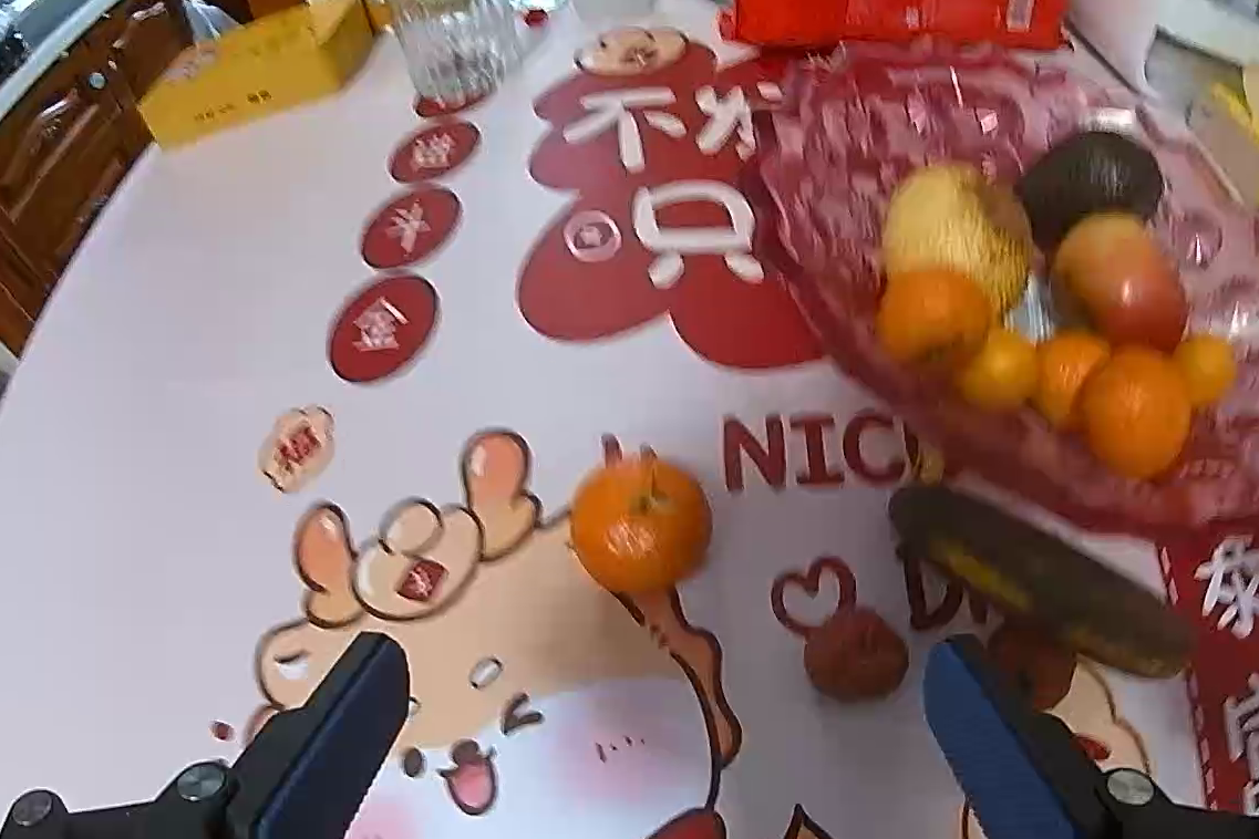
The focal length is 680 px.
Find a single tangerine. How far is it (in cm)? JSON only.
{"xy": [641, 522], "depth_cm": 20.0}
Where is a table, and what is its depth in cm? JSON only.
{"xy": [143, 393], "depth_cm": 28.0}
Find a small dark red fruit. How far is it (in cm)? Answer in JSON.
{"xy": [857, 653], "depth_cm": 18.7}
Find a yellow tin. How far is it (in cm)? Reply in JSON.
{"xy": [259, 66], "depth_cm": 36.9}
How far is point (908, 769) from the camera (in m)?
0.191
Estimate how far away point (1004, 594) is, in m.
0.175
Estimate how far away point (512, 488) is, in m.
0.246
